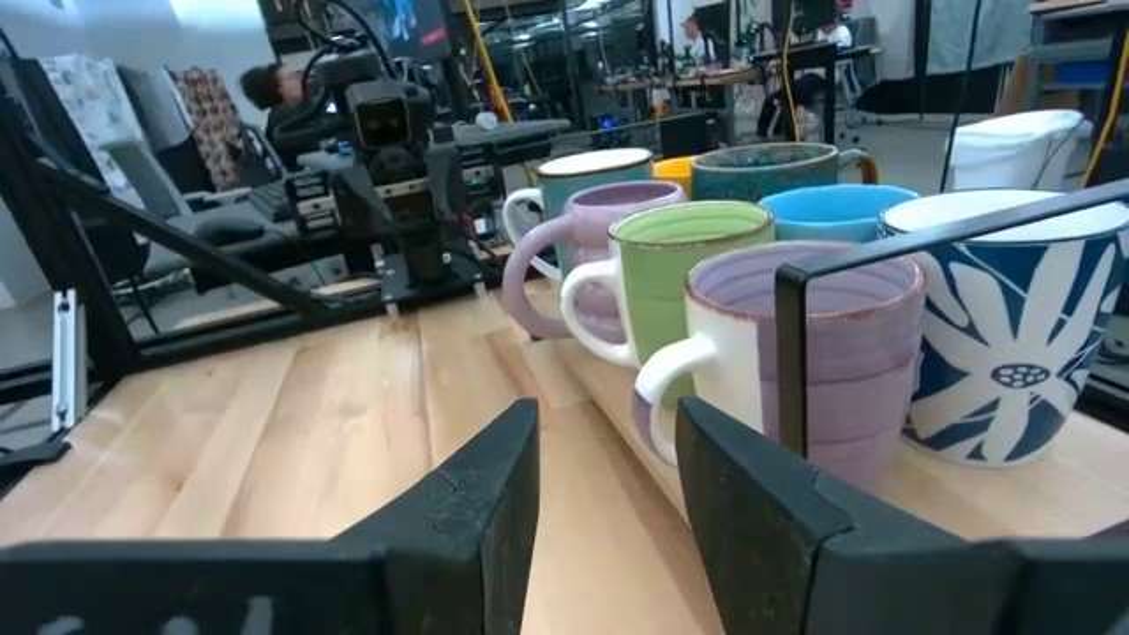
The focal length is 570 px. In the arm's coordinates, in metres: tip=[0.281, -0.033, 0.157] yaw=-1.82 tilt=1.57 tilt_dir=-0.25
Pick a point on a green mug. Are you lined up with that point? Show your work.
Green mug: at (660, 261)
Going straight down, the gripper lands: below the image
Offset right in the image ≈ 0.035 m
Offset up in the image ≈ 0.177 m
Image right, in the arm's axes = (cos(yaw), sin(yaw)) = (cos(-1.82), sin(-1.82)) = (-0.247, -0.969)
Image up, in the arm's axes = (-sin(yaw), cos(yaw)) = (0.969, -0.247)
Move = offset right · image right + offset up · image up = 0.035 · (-0.247, -0.969) + 0.177 · (0.969, -0.247) = (0.163, -0.078) m
Goal = tip + move = (0.281, -0.033) + (0.163, -0.078) = (0.444, -0.111) m
Length of the move = √(0.163² + (-0.078)²) = 0.181 m
Lined up (within 0.02 m)? 0.181 ≥ 0.02, so no
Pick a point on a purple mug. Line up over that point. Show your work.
Purple mug: at (586, 210)
Going straight down, the gripper lands: below the image
Offset right in the image ≈ 0.004 m
Offset up in the image ≈ 0.271 m
Image right, in the arm's axes = (cos(yaw), sin(yaw)) = (cos(-1.82), sin(-1.82)) = (-0.247, -0.969)
Image up, in the arm's axes = (-sin(yaw), cos(yaw)) = (0.969, -0.247)
Move = offset right · image right + offset up · image up = 0.004 · (-0.247, -0.969) + 0.271 · (0.969, -0.247) = (0.262, -0.071) m
Goal = tip + move = (0.281, -0.033) + (0.262, -0.071) = (0.543, -0.104) m
Length of the move = √(0.262² + (-0.071)²) = 0.271 m
Already lined up (within 0.02 m)? 0.271 ≥ 0.02, so no
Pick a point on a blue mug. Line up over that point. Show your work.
Blue mug: at (833, 203)
Going straight down, the gripper lands: below the image
Offset right in the image ≈ 0.158 m
Offset up in the image ≈ 0.266 m
Image right, in the arm's axes = (cos(yaw), sin(yaw)) = (cos(-1.82), sin(-1.82)) = (-0.247, -0.969)
Image up, in the arm's axes = (-sin(yaw), cos(yaw)) = (0.969, -0.247)
Move = offset right · image right + offset up · image up = 0.158 · (-0.247, -0.969) + 0.266 · (0.969, -0.247) = (0.219, -0.219) m
Goal = tip + move = (0.281, -0.033) + (0.219, -0.219) = (0.500, -0.252) m
Length of the move = √(0.219² + (-0.219)²) = 0.310 m
Already lined up (within 0.02 m)? 0.310 ≥ 0.02, so no
